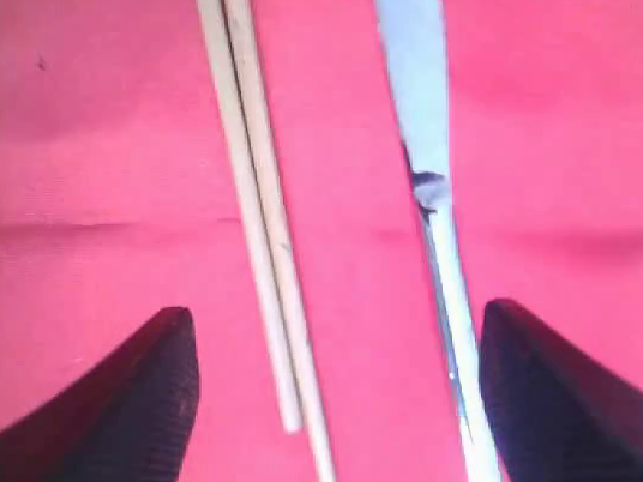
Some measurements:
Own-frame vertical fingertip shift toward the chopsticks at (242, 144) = Up.
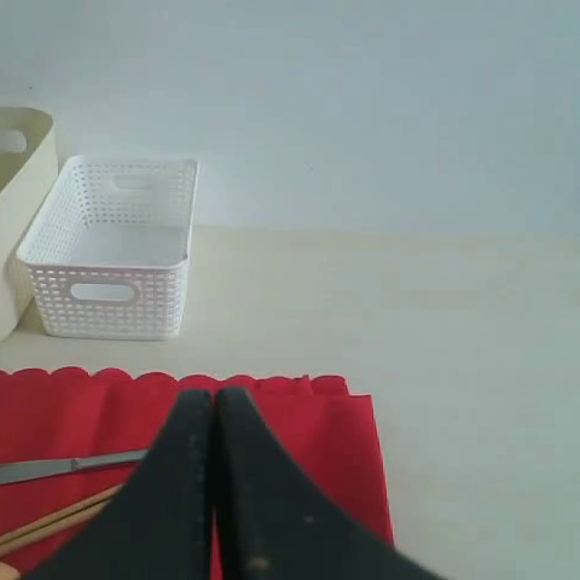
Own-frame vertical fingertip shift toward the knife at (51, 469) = Down.
